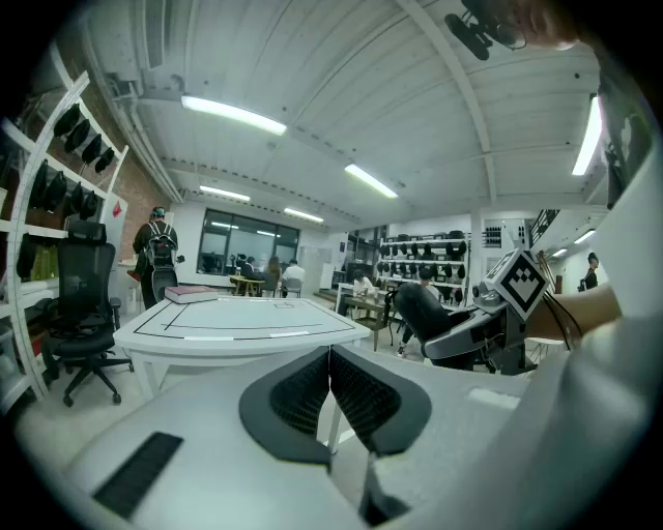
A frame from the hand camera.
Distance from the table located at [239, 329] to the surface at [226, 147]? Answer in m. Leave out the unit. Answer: 3.19
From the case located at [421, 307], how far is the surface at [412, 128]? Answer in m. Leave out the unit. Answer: 2.36
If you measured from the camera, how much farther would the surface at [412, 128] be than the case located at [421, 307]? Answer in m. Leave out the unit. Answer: 1.27
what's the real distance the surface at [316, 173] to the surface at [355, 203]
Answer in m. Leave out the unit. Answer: 1.48
